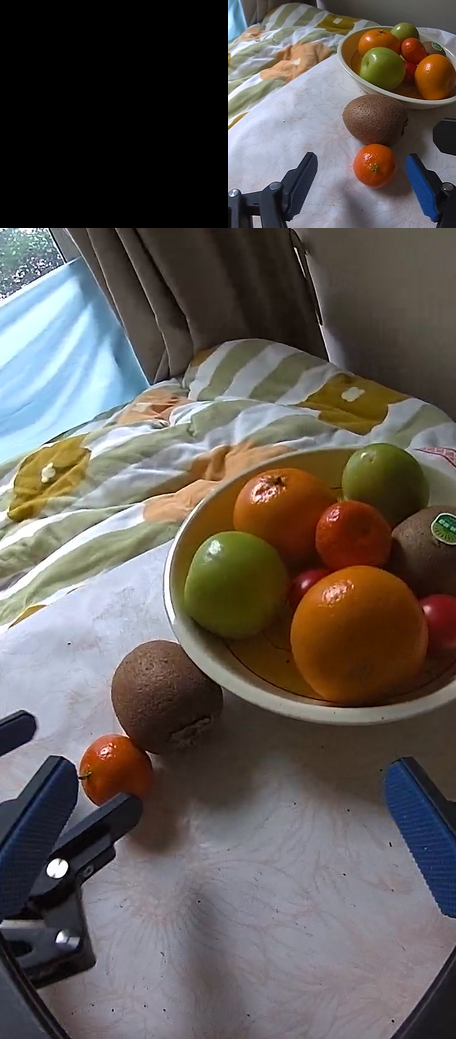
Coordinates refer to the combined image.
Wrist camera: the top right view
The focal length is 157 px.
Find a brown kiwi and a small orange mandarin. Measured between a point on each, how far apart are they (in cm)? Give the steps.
Brown kiwi: at (375, 123), depth ~ 13.1 cm
Small orange mandarin: at (375, 165), depth ~ 11.2 cm
Offset in the image plane ~ 3.1 cm
Depth offset = 13.1 - 11.2 = 1.9 cm
Distance = sqrt(offset in the image plane**2 + depth offset**2) = sqrt(3.1**2 + 1.9**2) = 3.6 cm
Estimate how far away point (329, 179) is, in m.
0.132
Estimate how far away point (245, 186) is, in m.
0.114
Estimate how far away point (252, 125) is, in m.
0.158
